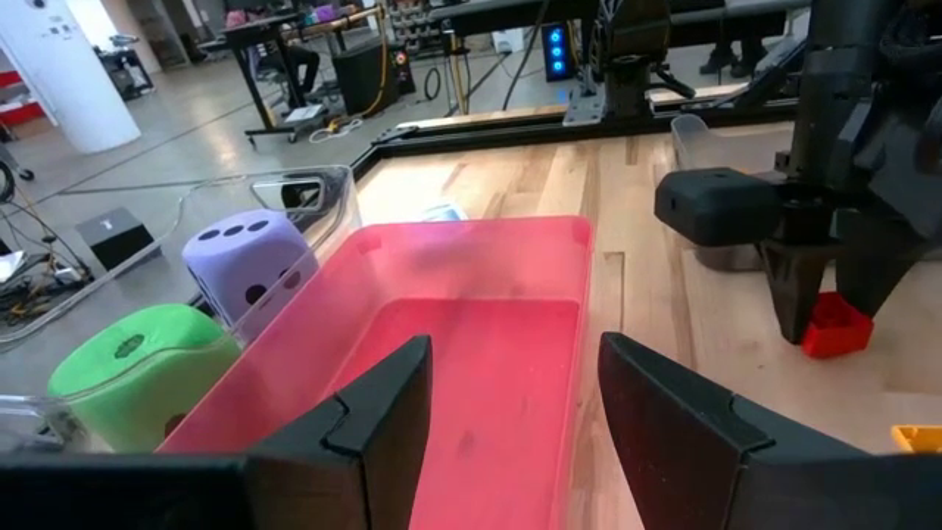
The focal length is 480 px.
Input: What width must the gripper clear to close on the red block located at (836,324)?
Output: approximately 3.3 cm
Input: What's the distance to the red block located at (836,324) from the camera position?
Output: approximately 26.2 cm
